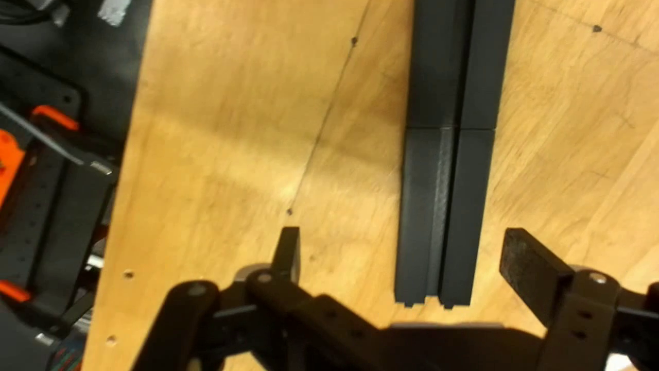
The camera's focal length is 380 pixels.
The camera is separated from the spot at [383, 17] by 26.6 cm.
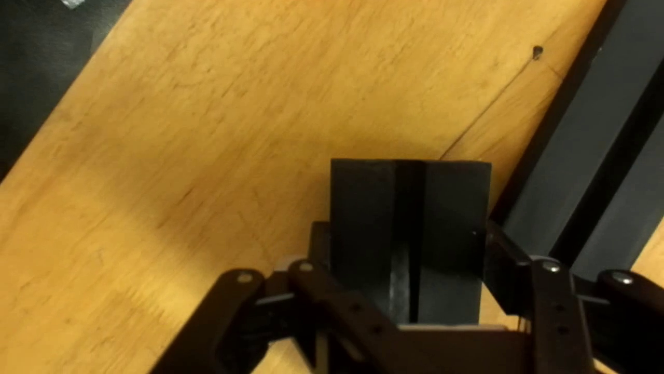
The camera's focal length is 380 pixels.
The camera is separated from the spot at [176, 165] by 17.1 cm.
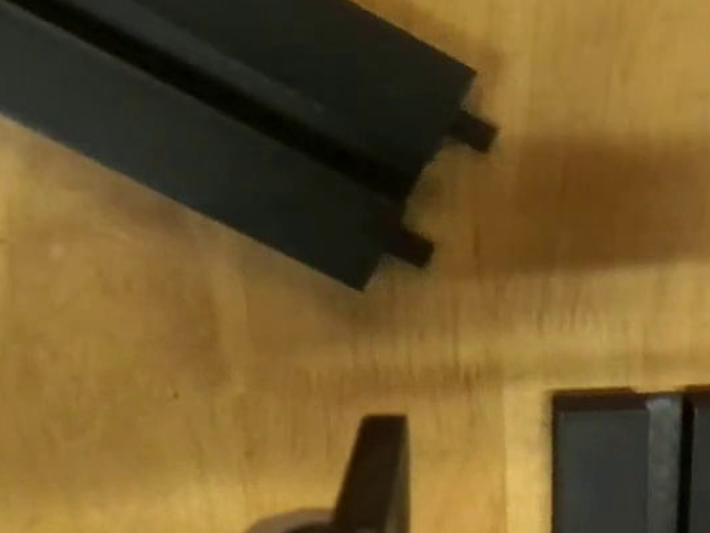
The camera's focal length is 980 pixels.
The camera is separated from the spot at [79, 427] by 28.6 cm.
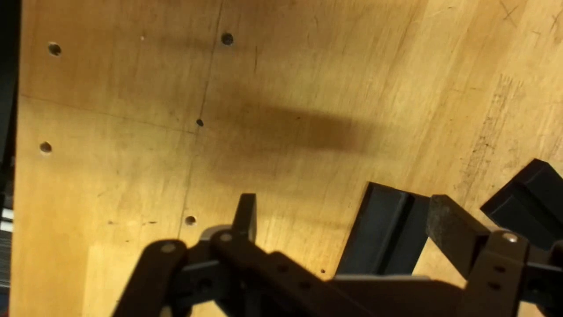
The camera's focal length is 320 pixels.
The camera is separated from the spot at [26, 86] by 25.4 cm.
